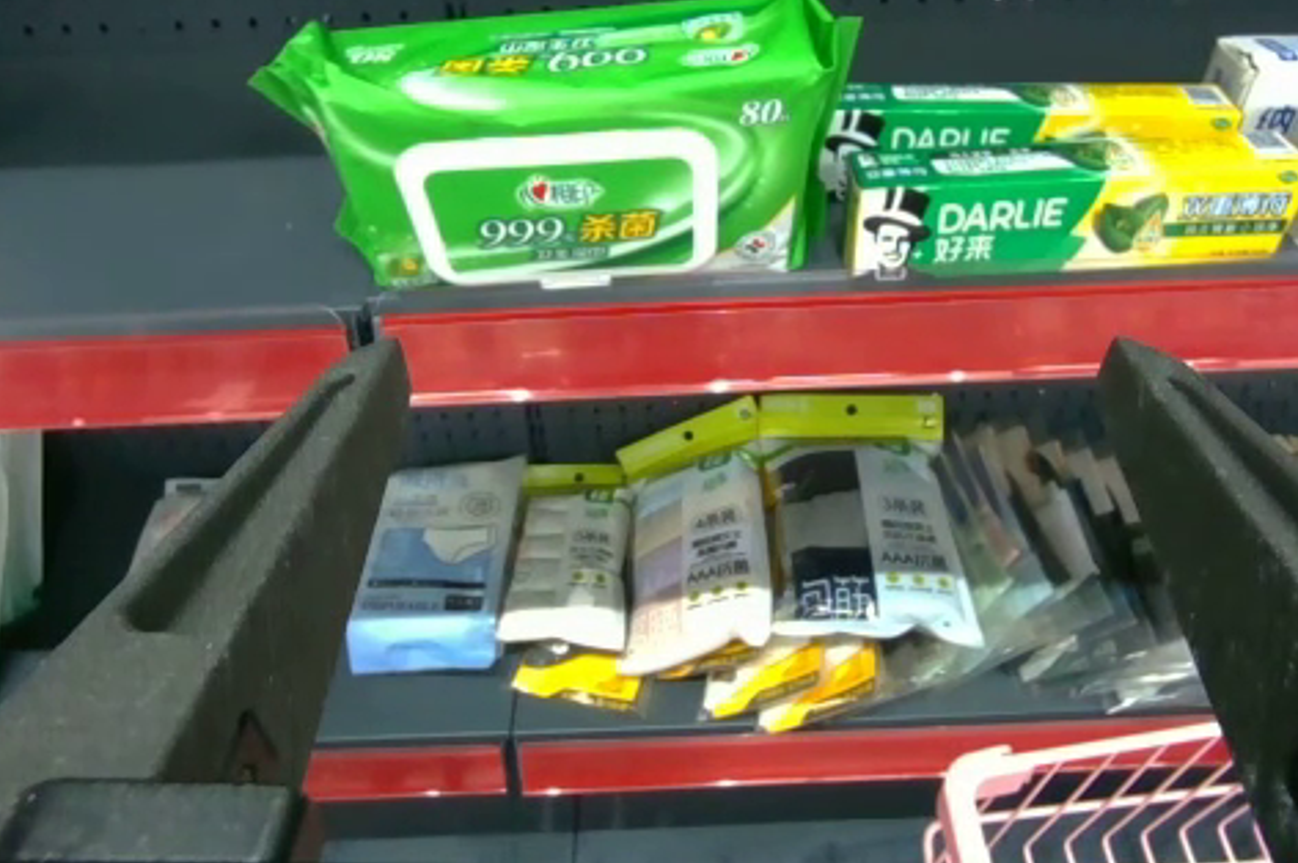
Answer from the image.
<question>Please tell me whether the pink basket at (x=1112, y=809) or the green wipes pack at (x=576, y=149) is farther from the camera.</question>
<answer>The pink basket.</answer>
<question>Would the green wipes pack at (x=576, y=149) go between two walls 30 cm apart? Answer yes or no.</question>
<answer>Yes.</answer>
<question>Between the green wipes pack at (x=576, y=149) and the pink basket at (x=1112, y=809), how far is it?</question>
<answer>78.6 cm.</answer>
